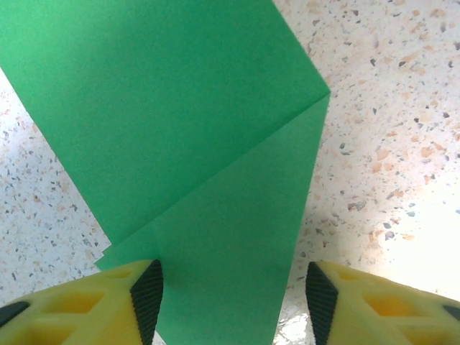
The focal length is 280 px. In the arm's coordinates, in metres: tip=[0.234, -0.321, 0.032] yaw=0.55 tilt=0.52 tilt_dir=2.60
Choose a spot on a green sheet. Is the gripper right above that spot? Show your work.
Green sheet: pixel (180, 111)
Going straight down, the gripper lands at: (243, 261)
Error right in the image ~ -0.023 m
Error up in the image ~ 0.058 m
Image right, in the arm's axes = (cos(yaw), sin(yaw)) = (cos(0.55), sin(0.55)) = (0.853, 0.523)
Image up, in the arm's axes = (-sin(yaw), cos(yaw)) = (-0.523, 0.853)
Move = error right * image right + error up * image up = -0.023 * (0.853, 0.523) + 0.058 * (-0.523, 0.853) = (-0.050, 0.037) m
New position = tip + move = (0.234, -0.321) + (-0.050, 0.037) = (0.184, -0.284) m
Length of the move = sqrt((-0.050)**2 + 0.037**2) = 0.062 m
Lined up (within 0.02 m)? 0.062 >= 0.02, so no
